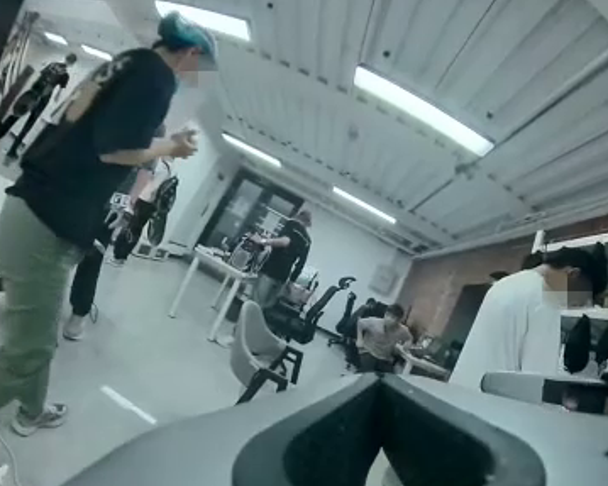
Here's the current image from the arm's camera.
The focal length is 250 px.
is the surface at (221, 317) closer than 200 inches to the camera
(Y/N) Y
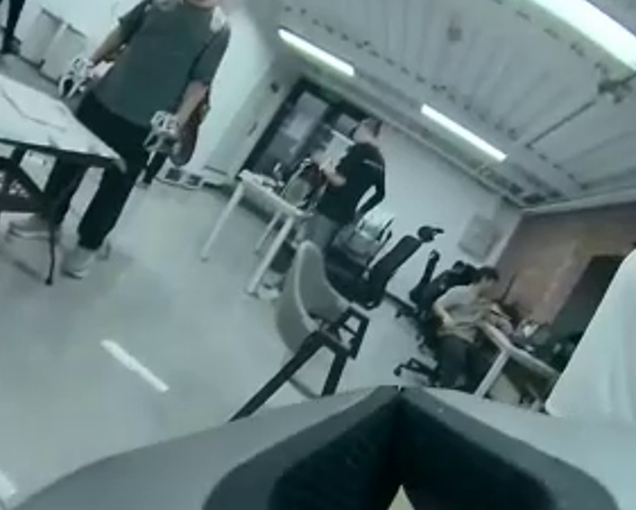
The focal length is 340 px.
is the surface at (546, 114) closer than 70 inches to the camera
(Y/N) N
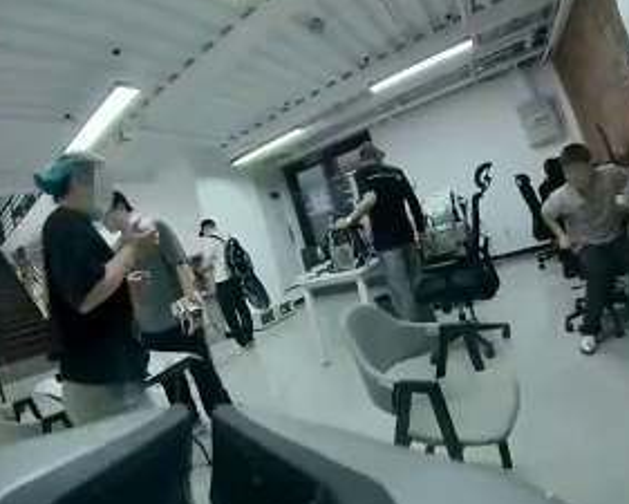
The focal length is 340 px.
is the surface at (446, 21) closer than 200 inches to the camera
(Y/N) Y
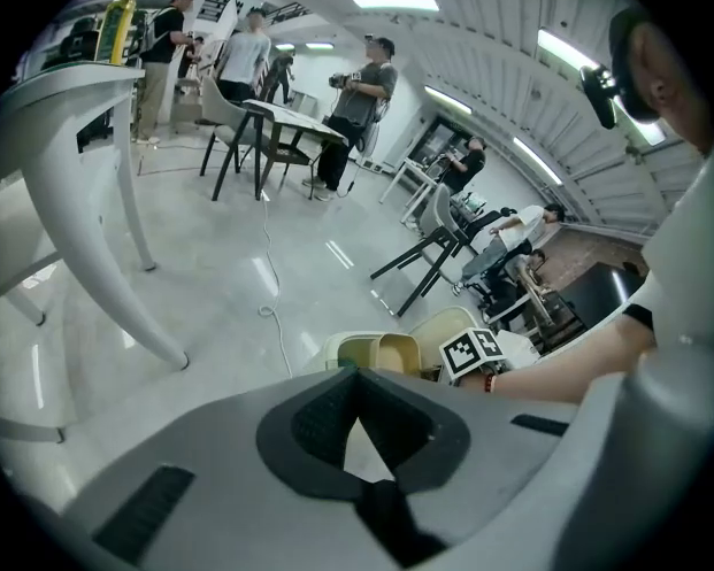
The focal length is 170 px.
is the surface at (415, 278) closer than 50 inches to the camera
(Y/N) N
